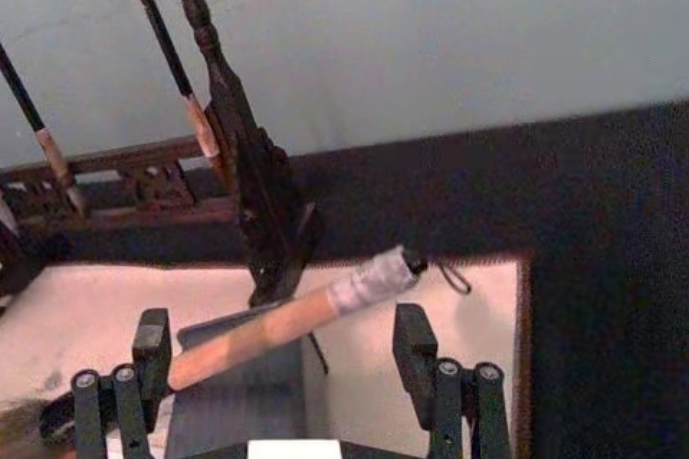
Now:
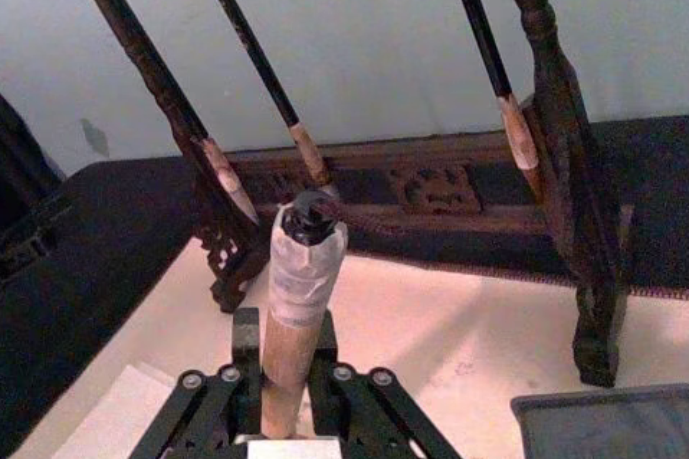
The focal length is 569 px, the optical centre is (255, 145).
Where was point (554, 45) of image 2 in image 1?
[219, 55]
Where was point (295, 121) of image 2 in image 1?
[41, 127]
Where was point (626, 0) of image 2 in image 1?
[324, 52]
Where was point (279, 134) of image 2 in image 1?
hidden
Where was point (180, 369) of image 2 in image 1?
out of view
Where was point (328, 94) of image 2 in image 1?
[110, 131]
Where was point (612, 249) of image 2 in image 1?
[286, 228]
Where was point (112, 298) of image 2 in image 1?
out of view
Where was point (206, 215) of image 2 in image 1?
out of view
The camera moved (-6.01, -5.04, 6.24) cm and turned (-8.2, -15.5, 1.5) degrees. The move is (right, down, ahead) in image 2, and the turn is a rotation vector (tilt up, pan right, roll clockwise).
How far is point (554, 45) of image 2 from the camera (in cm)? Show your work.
In image 1: (219, 55)
Lens distortion: small
Without the rotation = (219, 55) rotated by (8.2, 15.5, -1.5) degrees = (373, -35)
Parallax in x = 373 - 554 = -181 px
Pixels from centre = 373 - 255 = 118 px
Depth = (focal length * move right - pixels from centre * move ahead) / parallax = (569 * (-6.01) - 118 * 6.24) / (-181) = (-3419.69 - 736.32) / (-181) = -4156.01 / (-181) = 23.0 cm
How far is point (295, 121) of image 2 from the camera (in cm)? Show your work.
In image 1: (41, 127)
Lens distortion: small
Without the rotation = (41, 127) rotated by (8.2, 15.5, -1.5) degrees = (201, 51)
Parallax in x = 201 - 295 = -94 px
Pixels from centre = 201 - 255 = -54 px
Depth = (focal length * move right - pixels from centre * move ahead) / parallax = (569 * (-6.01) - (-54) * 6.24) / (-94) = (-3419.69 - (-336.96)) / (-94) = -3082.73 / (-94) = 32.8 cm
